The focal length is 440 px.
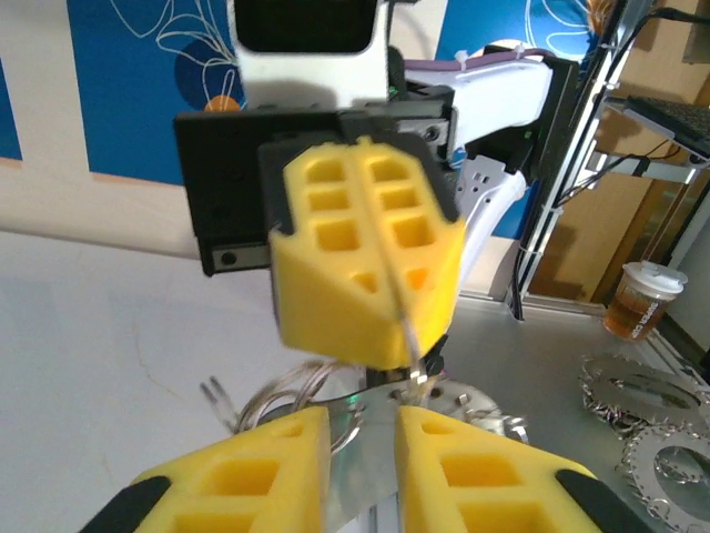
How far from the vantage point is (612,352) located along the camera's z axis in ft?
2.467

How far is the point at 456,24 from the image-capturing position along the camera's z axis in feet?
2.065

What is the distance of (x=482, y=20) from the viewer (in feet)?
2.056

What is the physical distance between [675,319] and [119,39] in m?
2.541

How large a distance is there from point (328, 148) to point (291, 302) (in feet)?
0.151

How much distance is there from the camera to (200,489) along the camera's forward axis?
2.46 inches

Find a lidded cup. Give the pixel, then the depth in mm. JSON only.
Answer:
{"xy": [643, 301], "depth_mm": 753}

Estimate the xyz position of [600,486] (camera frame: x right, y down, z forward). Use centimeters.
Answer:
(3.4, 3.1, 6.0)

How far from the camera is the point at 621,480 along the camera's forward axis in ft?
1.715

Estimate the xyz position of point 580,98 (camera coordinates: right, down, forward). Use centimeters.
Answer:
(33.9, -25.2, 65.1)

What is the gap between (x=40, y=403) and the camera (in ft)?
1.594

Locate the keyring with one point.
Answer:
(283, 391)

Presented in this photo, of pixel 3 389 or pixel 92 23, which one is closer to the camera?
pixel 3 389

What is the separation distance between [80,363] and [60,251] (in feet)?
0.977

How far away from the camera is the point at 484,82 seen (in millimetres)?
334

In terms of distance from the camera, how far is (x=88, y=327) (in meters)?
0.600

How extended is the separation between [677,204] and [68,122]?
3.979 feet

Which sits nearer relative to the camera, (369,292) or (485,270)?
(369,292)

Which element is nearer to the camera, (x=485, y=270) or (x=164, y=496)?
(x=164, y=496)
